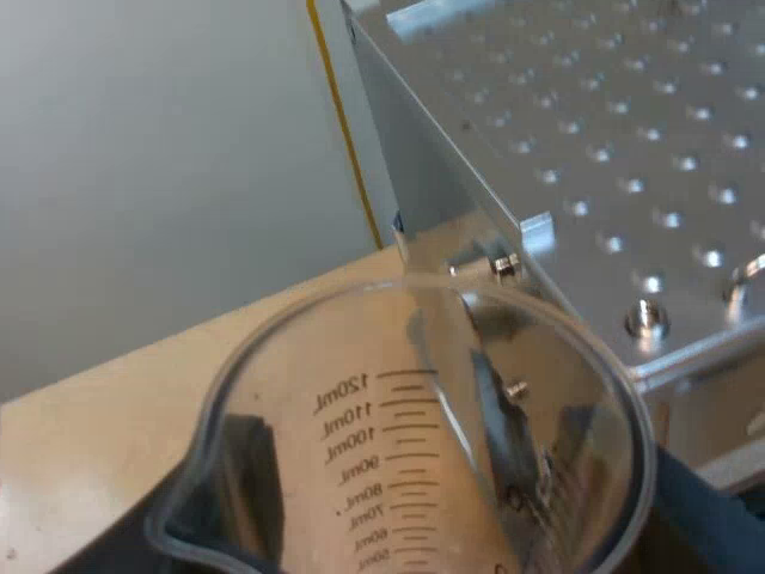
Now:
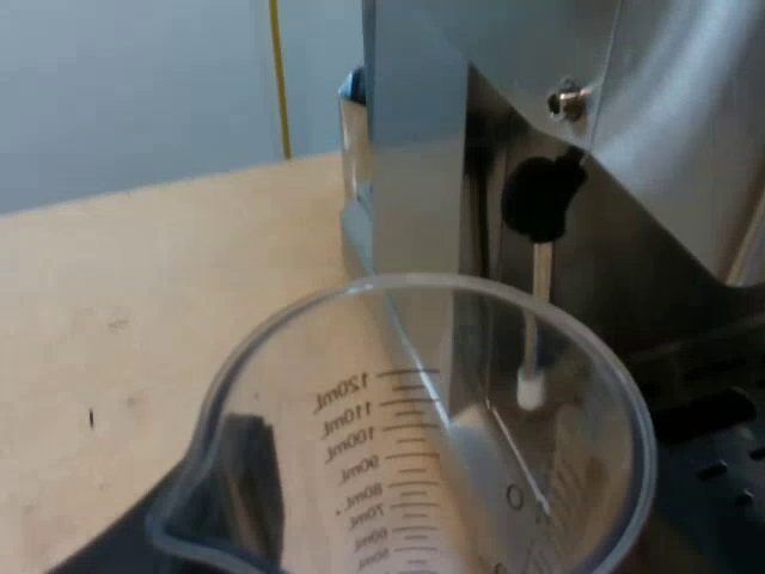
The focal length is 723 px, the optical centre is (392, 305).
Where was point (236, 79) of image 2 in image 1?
[305, 136]
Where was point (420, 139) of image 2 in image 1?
hidden
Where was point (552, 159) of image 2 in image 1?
hidden
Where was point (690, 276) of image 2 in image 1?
hidden
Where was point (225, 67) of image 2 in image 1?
[294, 129]
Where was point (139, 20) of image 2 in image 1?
[215, 107]
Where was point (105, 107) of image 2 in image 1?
[199, 183]
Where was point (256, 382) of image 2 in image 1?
moved
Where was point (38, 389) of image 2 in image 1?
hidden
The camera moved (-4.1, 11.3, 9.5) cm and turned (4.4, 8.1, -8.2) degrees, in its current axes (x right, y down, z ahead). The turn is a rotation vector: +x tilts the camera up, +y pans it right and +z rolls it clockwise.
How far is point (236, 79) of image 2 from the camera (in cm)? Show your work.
Same point in image 1: (305, 136)
Lens distortion: small
Without the rotation = (305, 136) rotated by (-4.4, -8.1, 8.2) degrees = (223, 172)
Disparity in y = 172 - 79 = 93 px
Pixels from centre = 172 - 305 = -133 px
Depth = (focal length · move down - pixels from centre · move ahead) / disparity = (723 · 11.3 - (-133) · 9.5) / 93 = (8169.9 - (-1263.5)) / 93 = 9433.4 / 93 = 101.4 cm
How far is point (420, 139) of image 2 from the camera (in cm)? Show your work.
Same point in image 1: hidden, so can't triangulate
Depth ≈ 30.0 cm
